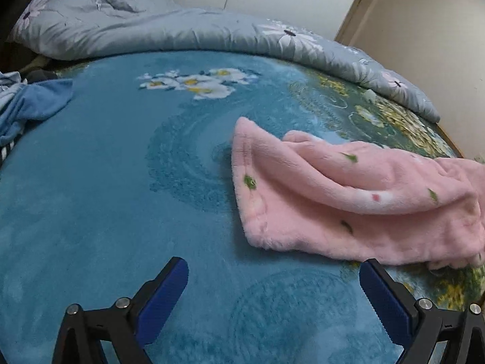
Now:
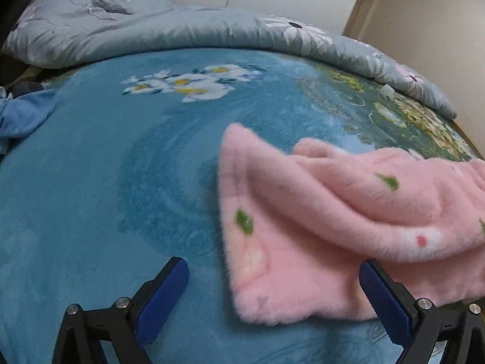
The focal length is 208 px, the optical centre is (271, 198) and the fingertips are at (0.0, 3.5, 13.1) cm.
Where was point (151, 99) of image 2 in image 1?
[166, 95]
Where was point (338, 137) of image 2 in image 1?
[319, 132]
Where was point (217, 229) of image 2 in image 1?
[229, 188]
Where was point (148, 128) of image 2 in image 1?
[167, 118]
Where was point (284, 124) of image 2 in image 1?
[276, 121]
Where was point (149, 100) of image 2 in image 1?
[164, 95]
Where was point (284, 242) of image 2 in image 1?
[277, 196]
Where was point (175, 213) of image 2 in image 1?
[197, 178]
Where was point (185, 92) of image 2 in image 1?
[195, 91]
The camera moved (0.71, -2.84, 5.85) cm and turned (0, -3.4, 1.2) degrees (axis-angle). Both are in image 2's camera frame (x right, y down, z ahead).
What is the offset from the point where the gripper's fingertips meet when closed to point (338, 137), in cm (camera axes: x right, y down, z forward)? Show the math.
In image 1: (319, 132)
Lens distortion: small
Corrected for the turn = (319, 132) rotated by (0, 3.4, -1.2) degrees = (331, 130)
Parallax in x = 331 - 338 = -7 px, too small to triangulate
Depth by eye ~ 24.7 cm
Right of the camera ~ 8.5 cm
Down from the camera ~ -7.8 cm
From the fingertips = (right, down, depth) - fingertips = (8.5, -7.8, 24.7) - (0.0, 3.5, 13.1) = (8.5, -11.3, 11.6) cm
If I closed now, would that point be between the fingertips? no
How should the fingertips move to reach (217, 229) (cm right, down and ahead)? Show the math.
In image 1: (229, 188)
Lens distortion: small
Corrected for the turn = (229, 188) rotated by (0, 3.4, -1.2) degrees = (242, 189)
Parallax in y = 189 - 229 = -40 px
Pixels from centre = 189 - 198 = -9 px
Depth = (focal length * move down - pixels from centre * move ahead) / parallax = (208 * (-2.84) - (-9) * 5.85) / (-40) = (-590.72 - (-52.65)) / (-40) = -538.07 / (-40) = 13.5 cm
Right of the camera ~ -3.6 cm
Down from the camera ~ 2.1 cm
From the fingertips = (right, down, depth) - fingertips = (-3.6, 2.1, 13.5) - (0.0, 3.5, 13.1) = (-3.6, -1.4, 0.4) cm
If I closed now, would that point be between the fingertips? maybe
